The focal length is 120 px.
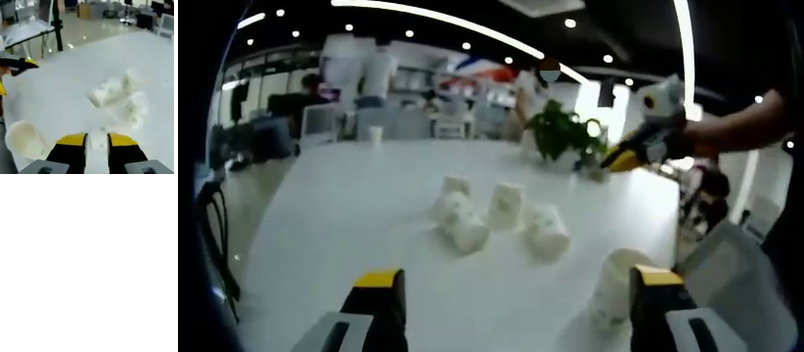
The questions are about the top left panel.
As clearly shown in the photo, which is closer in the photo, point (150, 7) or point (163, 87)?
point (163, 87)

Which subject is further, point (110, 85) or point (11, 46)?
point (11, 46)

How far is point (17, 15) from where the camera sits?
13.643 ft

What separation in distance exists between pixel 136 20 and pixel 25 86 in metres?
4.660

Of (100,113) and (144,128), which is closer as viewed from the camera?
(144,128)

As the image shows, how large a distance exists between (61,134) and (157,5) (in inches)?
203.79

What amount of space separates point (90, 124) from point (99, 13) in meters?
5.211

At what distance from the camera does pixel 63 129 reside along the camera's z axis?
1.000 ft

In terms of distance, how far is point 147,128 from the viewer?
286 mm

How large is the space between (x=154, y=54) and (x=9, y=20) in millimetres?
6058

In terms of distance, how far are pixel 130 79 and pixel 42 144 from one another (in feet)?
0.921

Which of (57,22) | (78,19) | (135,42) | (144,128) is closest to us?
(144,128)

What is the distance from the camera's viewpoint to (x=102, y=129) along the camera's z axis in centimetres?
24.3

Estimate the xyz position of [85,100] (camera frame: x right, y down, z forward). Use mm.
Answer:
(-6, 42, 381)

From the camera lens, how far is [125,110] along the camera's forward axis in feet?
0.975

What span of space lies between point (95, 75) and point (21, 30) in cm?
55.5

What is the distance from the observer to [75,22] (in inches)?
172.84

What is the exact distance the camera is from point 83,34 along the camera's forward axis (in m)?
3.322

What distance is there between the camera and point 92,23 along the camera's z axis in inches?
164.83

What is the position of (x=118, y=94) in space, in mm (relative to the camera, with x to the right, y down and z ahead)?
(94, 23, 347)

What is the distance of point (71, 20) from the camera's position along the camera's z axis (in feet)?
15.630

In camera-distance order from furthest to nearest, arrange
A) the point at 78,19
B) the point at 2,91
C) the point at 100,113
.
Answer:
the point at 78,19 > the point at 100,113 > the point at 2,91

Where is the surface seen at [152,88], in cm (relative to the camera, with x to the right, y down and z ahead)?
(24.2, 0.8, 40.1)
